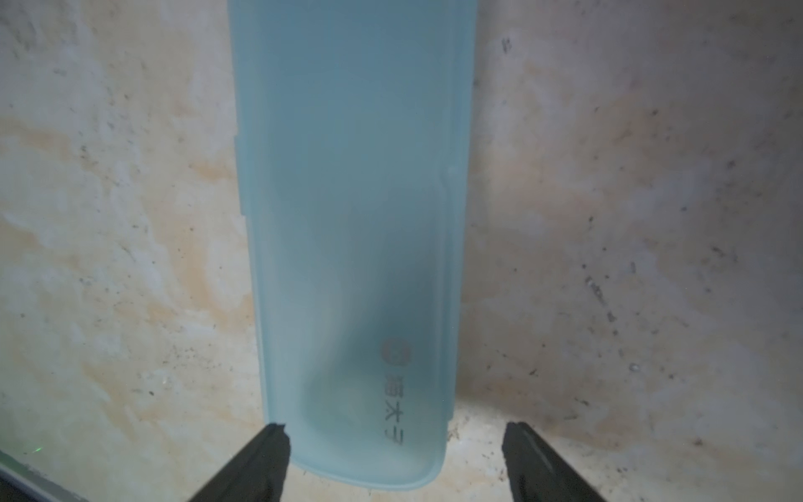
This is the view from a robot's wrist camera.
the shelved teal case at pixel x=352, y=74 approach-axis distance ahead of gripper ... 4.5 centimeters
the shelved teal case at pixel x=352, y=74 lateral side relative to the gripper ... Left
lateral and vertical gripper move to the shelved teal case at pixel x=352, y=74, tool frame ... Left 1.5 centimeters, up 9.9 centimeters
